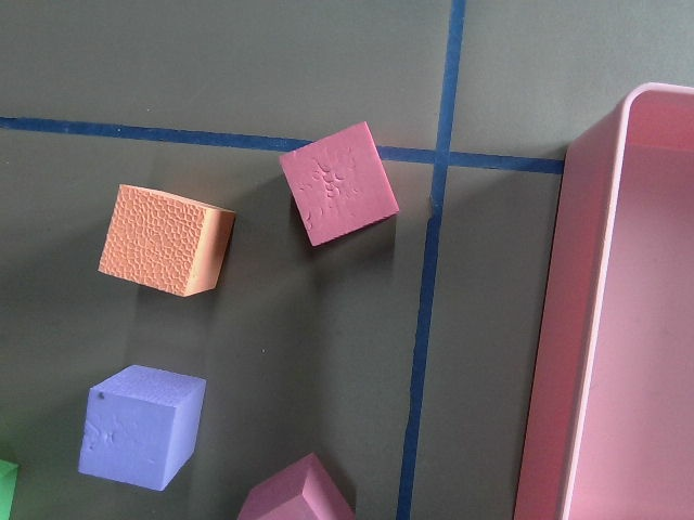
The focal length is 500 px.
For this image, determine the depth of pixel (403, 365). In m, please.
Maybe 0.378 metres.
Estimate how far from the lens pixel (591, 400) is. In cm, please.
Pixel (591, 400) sits about 36.6 centimetres away.
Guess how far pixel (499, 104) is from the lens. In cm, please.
Pixel (499, 104) sits about 36.3 centimetres away.
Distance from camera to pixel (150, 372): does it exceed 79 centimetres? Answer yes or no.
no
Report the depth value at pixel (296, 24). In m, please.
0.369 metres or so.
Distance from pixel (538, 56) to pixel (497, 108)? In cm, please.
About 4.6 centimetres, straight-line.
